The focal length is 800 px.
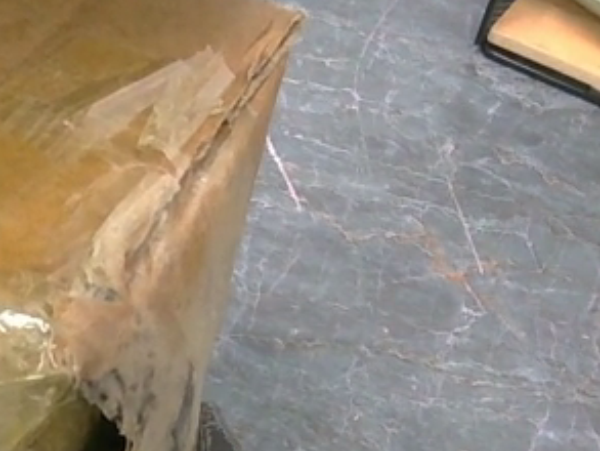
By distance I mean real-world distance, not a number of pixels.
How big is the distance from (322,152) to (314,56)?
0.08 m

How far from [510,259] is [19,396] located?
0.34m

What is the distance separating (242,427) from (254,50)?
23.6 centimetres

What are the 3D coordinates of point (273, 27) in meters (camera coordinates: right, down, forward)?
(-0.004, -0.026, 0.110)

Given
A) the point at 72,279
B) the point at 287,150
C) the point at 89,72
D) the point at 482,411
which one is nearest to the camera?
the point at 72,279

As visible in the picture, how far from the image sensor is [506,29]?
1.554ft

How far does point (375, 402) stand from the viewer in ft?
1.09

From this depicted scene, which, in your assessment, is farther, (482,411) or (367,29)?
(367,29)

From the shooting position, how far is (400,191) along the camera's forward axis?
408 mm

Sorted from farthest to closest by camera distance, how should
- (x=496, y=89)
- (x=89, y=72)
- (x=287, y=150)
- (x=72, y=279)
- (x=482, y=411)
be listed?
(x=496, y=89)
(x=287, y=150)
(x=482, y=411)
(x=89, y=72)
(x=72, y=279)

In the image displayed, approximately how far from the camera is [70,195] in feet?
0.26

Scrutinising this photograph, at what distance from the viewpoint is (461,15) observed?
0.50m

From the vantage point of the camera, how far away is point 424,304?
36.6 centimetres

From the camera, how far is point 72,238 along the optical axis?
0.07 m

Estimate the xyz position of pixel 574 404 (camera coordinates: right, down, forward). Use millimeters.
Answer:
(112, 74, 341)

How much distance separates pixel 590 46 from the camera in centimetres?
46.8

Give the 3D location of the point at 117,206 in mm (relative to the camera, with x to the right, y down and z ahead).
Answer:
(-18, -2, 80)

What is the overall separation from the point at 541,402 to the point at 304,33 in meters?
0.25

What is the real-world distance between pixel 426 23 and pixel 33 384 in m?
0.46

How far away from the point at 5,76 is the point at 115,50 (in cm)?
1.5

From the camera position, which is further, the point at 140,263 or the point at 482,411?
the point at 482,411

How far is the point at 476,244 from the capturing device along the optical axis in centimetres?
39.1

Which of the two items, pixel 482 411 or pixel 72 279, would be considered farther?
pixel 482 411
